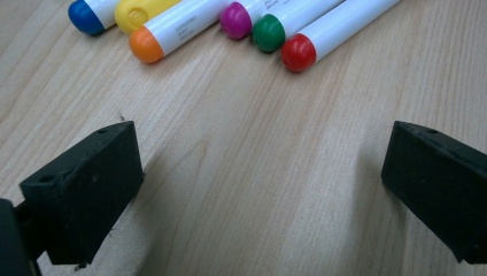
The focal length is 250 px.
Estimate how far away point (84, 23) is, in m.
0.111
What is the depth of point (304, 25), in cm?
11.1
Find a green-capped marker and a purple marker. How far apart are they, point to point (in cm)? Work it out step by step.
Green-capped marker: pixel (268, 31), depth: about 10.6 cm
Purple marker: pixel (244, 12), depth: about 10.9 cm
Offset across the image: about 1.4 cm
Depth offset = 10.9 - 10.6 = 0.3 cm
Total distance = sqrt(offset across the image^2 + depth offset^2) = sqrt(1.4^2 + 0.3^2) = 1.4 cm
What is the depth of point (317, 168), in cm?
9.7
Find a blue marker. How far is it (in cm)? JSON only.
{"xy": [90, 13], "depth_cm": 11.0}
